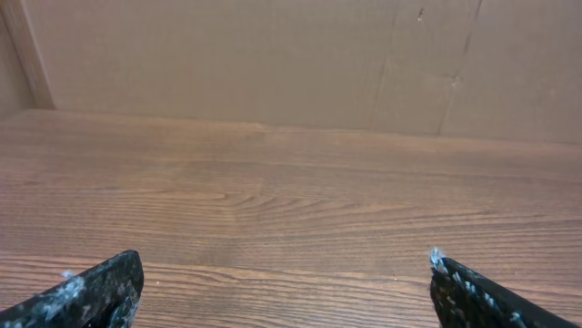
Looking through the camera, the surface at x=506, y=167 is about 0.516 metres away.
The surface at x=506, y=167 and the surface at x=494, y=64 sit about 0.198 metres from each other.
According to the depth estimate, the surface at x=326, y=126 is 0.623 metres from the camera.
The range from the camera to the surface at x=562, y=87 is 0.570 metres.
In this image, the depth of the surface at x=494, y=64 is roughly 0.554 metres.
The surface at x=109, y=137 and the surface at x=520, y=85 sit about 0.784 metres from each other.
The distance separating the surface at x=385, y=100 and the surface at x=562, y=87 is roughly 0.341 metres.
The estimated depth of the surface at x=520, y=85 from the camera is 0.570 metres.
